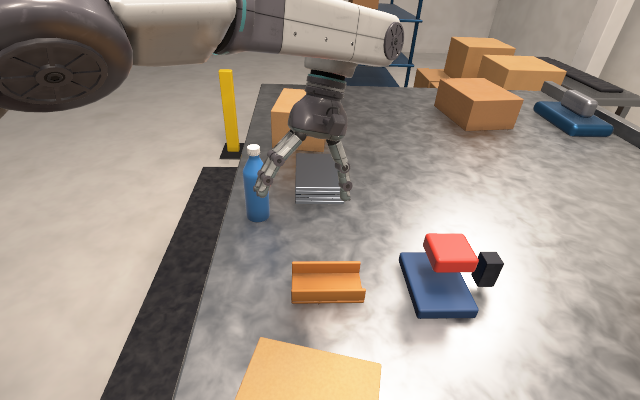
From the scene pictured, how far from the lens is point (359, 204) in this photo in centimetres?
110.4

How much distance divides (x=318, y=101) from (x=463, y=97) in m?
1.288

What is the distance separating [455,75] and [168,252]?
288.2cm

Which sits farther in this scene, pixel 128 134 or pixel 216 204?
pixel 128 134

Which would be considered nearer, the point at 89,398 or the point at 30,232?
the point at 89,398

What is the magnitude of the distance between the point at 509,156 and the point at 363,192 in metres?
0.672

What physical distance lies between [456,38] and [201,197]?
8.927 feet

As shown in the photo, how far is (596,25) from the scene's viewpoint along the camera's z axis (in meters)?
3.564

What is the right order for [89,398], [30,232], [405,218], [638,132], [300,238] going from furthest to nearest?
[30,232] > [638,132] > [89,398] > [405,218] > [300,238]

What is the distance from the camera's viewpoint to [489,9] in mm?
6350

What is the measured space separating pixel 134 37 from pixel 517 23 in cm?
692.0

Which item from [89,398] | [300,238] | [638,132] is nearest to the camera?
[300,238]

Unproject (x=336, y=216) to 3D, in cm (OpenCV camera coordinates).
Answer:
(4.8, 4.8, 104.9)

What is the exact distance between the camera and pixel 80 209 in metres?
2.406

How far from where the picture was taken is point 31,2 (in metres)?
0.188

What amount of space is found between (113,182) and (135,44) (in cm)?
281.1

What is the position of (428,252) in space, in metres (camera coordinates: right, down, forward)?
(0.234, 0.113, 0.778)

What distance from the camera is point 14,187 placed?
2585 millimetres

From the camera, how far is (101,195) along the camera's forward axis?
2547 millimetres

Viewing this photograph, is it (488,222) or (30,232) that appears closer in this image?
(488,222)

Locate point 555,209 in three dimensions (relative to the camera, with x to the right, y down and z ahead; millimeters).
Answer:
(734, 30, 1124)

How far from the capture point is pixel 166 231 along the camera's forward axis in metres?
2.257

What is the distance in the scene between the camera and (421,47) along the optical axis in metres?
6.660
